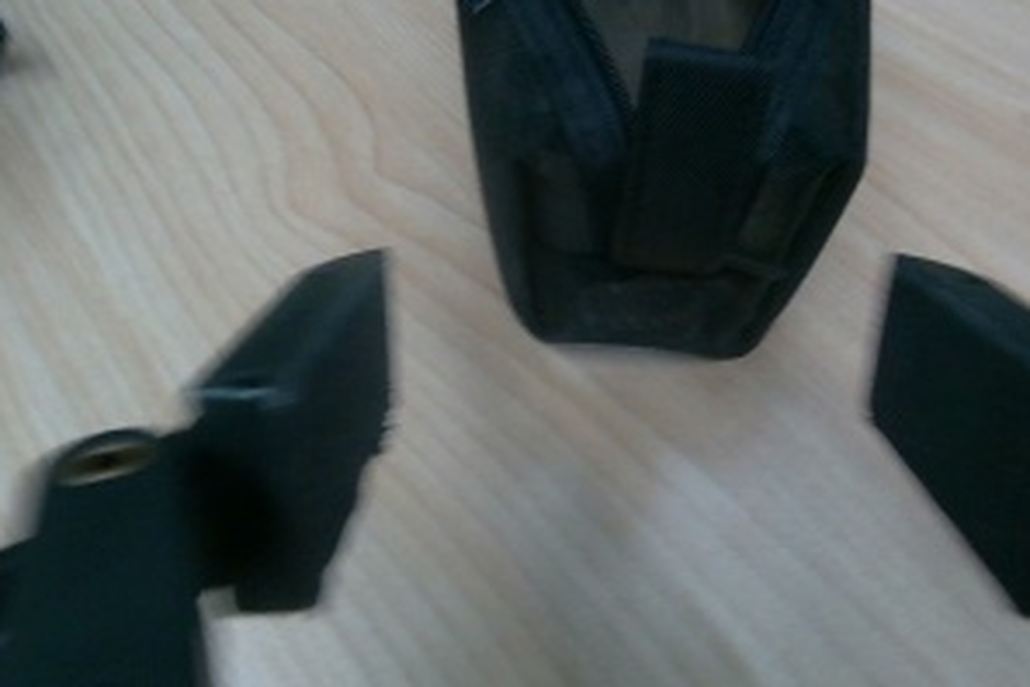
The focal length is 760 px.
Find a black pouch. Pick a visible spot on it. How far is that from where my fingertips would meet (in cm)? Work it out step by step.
Where the fingertips would meet: at (616, 328), depth ~ 11.2 cm
Black pouch: at (667, 192), depth ~ 12.2 cm
Forward = object depth - fingertip depth = 12.2 - 11.2 = 1.0 cm
Right of the fingertips ~ 0.9 cm
Down from the fingertips ~ -2.1 cm
Distance = sqrt(forward**2 + right**2 + down**2) = sqrt(1.0**2 + 0.9**2 + (-2.1)**2) = 2.5 cm
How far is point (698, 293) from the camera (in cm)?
15.1
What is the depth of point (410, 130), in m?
0.22
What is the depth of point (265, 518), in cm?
6.8
